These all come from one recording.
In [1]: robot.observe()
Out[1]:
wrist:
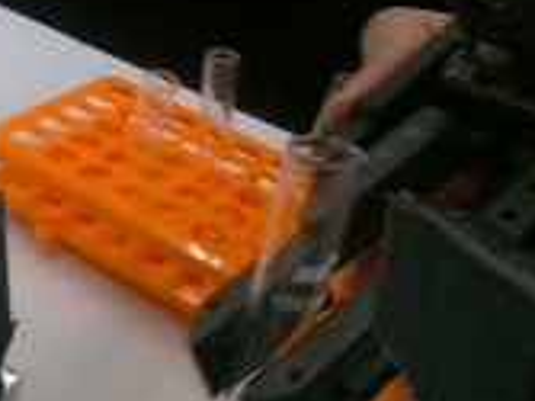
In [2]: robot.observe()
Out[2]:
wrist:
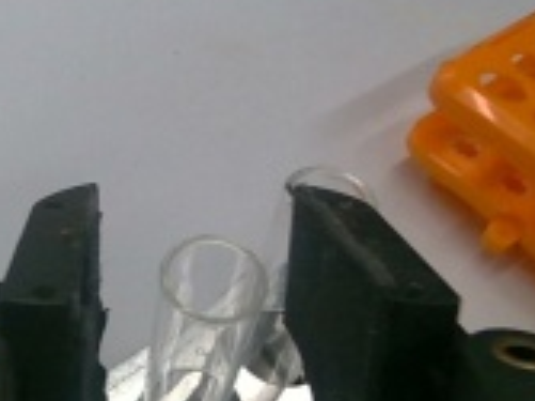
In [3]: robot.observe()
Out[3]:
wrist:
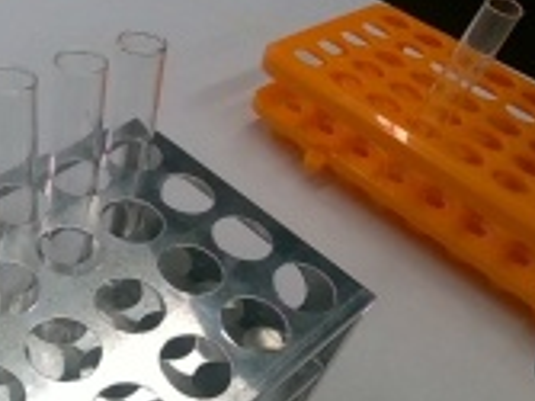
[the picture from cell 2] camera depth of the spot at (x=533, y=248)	0.269 m
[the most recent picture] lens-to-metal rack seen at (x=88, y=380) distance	0.156 m
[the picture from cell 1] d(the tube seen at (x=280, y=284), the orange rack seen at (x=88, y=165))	0.227 m
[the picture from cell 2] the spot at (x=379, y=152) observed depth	0.306 m
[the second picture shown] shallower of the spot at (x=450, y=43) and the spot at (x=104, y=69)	The spot at (x=104, y=69)
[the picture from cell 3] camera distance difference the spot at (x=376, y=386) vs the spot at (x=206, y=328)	0.103 m
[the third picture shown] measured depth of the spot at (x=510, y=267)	0.335 m
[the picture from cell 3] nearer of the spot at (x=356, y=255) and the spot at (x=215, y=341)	The spot at (x=215, y=341)
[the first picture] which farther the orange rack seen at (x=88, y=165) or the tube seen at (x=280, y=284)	The orange rack
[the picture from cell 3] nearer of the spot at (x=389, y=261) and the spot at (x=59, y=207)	The spot at (x=59, y=207)
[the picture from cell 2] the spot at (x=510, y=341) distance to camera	0.079 m
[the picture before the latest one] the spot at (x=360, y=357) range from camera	0.084 m
